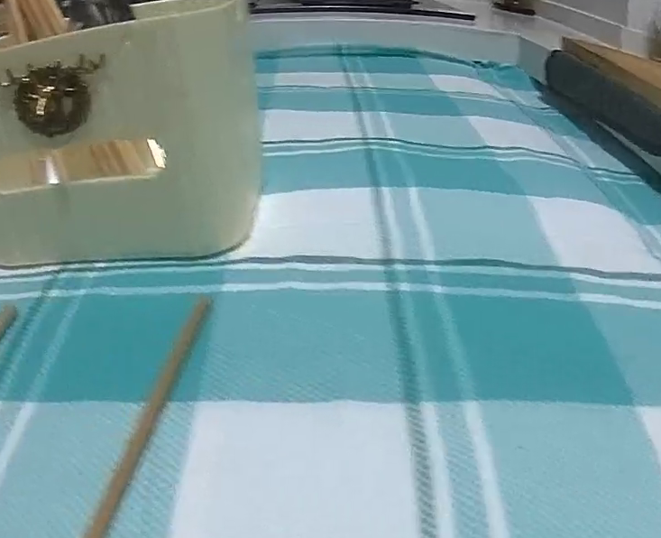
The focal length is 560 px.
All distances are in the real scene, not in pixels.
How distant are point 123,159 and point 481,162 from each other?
252mm

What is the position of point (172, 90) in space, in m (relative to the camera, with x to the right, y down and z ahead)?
(-0.064, -0.081, 0.230)

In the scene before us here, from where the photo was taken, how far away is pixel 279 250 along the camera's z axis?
0.924ft

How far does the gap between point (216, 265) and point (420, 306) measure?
10.1 cm

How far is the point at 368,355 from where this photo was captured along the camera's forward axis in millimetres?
217

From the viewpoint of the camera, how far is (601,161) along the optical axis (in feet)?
1.441

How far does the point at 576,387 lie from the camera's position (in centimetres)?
20.6

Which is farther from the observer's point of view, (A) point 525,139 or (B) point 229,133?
(A) point 525,139

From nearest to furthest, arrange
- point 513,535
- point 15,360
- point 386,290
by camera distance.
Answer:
point 513,535, point 15,360, point 386,290

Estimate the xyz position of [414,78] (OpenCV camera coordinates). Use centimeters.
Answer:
(10.2, -22.1, 61.0)

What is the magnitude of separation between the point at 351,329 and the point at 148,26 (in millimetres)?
154

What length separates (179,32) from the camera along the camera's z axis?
8.57 inches

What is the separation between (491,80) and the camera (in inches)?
25.41

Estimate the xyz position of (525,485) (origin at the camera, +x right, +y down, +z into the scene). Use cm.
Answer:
(6.7, 6.6, 16.6)

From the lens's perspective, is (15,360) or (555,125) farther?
(555,125)

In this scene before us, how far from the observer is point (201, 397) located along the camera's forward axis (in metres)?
0.194

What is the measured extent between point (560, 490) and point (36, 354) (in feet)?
0.706

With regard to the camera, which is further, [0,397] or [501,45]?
[501,45]

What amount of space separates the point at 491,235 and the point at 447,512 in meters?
0.181

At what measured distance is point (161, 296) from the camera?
248mm

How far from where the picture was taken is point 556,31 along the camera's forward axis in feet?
2.711

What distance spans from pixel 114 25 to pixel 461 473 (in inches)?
8.64

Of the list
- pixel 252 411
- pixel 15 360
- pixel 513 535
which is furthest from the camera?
pixel 15 360
